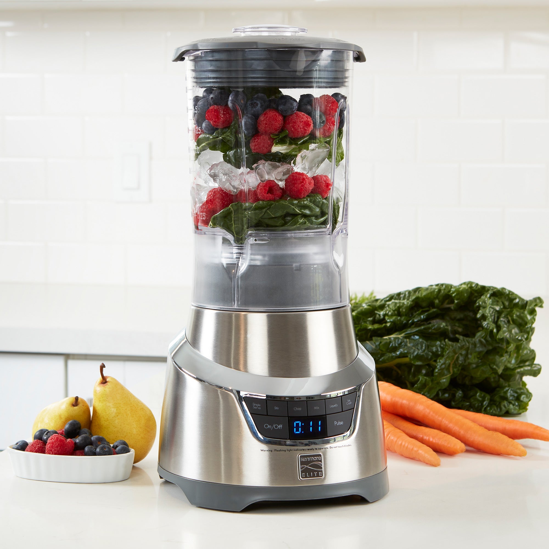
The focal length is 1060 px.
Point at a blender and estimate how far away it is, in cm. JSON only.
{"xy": [270, 282], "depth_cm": 95.2}
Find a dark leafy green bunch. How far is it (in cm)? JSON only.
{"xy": [453, 344], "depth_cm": 123.2}
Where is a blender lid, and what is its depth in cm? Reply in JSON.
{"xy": [269, 41], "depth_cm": 93.2}
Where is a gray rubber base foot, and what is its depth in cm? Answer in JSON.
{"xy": [271, 493], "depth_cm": 92.2}
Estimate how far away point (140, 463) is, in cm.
106.2
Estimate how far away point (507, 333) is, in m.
1.23
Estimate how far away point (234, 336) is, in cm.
94.7
